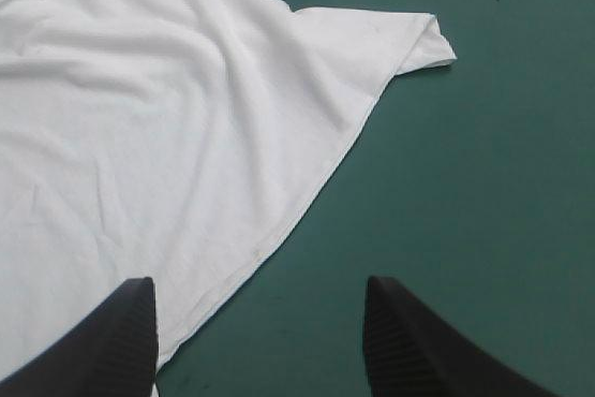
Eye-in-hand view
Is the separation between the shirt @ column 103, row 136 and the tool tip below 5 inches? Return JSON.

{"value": false}

